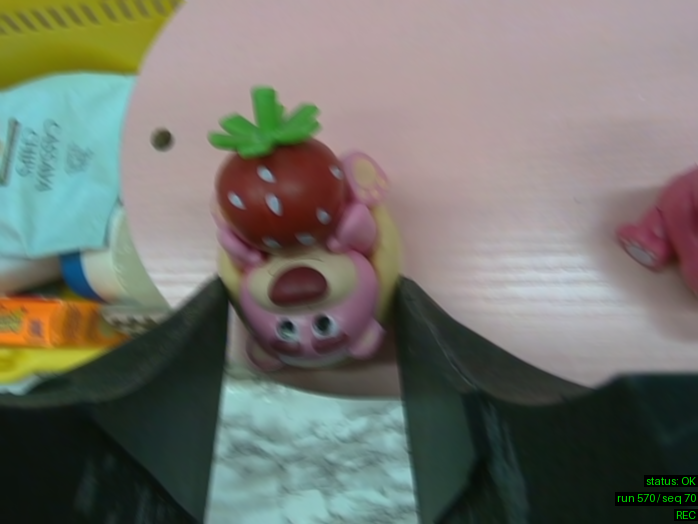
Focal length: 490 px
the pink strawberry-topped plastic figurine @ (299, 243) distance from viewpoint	11.8 centimeters
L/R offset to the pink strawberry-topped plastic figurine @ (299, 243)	left: 0.2 centimeters
